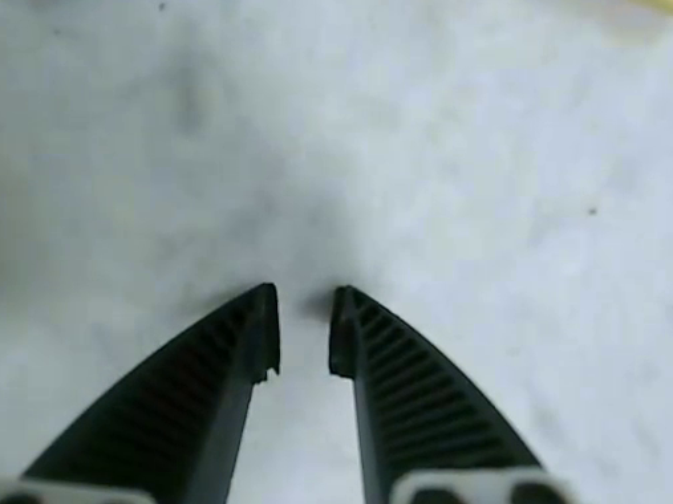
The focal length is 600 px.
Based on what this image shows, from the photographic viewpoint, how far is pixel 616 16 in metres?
0.11

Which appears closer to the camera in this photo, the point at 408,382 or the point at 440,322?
the point at 408,382

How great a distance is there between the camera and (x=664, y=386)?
0.13 metres

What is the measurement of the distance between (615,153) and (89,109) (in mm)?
98

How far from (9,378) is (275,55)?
88 millimetres

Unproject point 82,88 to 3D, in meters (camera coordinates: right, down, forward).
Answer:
(-0.046, -0.029, 0.106)

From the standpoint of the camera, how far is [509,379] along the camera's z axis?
0.13 meters

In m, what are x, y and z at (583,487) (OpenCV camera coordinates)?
(0.057, 0.055, 0.143)

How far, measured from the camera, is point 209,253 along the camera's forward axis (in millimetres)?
118

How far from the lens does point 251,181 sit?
113 mm

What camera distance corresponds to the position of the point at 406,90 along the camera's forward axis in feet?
0.36

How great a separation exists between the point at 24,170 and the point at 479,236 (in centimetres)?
8.8

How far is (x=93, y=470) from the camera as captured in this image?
82mm

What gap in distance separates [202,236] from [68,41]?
42 mm

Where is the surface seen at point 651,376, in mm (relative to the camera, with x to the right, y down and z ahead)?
(68, 27, 133)

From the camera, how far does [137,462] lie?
84 mm

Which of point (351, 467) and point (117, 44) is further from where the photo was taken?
point (351, 467)

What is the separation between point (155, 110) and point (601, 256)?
9.1 cm

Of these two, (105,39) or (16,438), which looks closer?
(105,39)

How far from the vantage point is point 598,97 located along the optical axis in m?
0.11

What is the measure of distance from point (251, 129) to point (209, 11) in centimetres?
2.1
